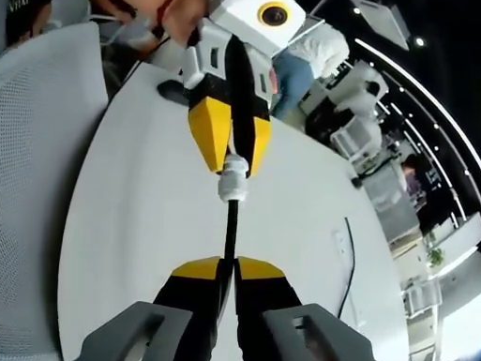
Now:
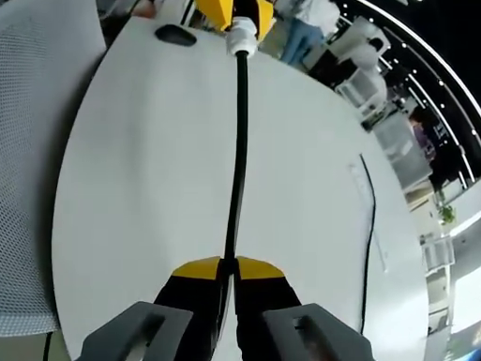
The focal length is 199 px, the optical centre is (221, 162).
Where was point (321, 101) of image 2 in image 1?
[312, 162]
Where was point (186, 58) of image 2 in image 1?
[183, 117]
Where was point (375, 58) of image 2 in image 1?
[372, 104]
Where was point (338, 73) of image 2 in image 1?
[335, 121]
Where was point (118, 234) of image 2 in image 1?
[114, 299]
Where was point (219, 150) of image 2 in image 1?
[206, 227]
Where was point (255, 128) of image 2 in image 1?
[243, 203]
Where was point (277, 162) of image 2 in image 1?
[259, 237]
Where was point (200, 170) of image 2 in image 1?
[187, 247]
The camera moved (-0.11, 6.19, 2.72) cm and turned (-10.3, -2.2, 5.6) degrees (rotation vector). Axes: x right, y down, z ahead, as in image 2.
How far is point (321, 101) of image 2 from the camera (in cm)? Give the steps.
In image 1: (312, 162)
Lens distortion: too large to triangulate
Depth ≈ 60.9 cm
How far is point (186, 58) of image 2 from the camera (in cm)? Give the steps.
In image 1: (183, 117)
Lens distortion: too large to triangulate
Depth ≈ 36.9 cm
